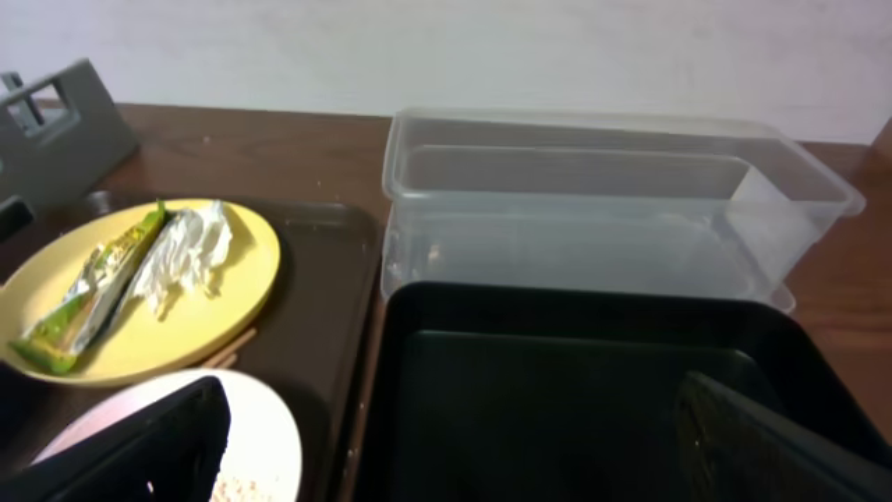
fingertip advance needed to reach the plate at 251,265: 24.9 centimeters
the plate at 251,265 horizontal side vs hand: left
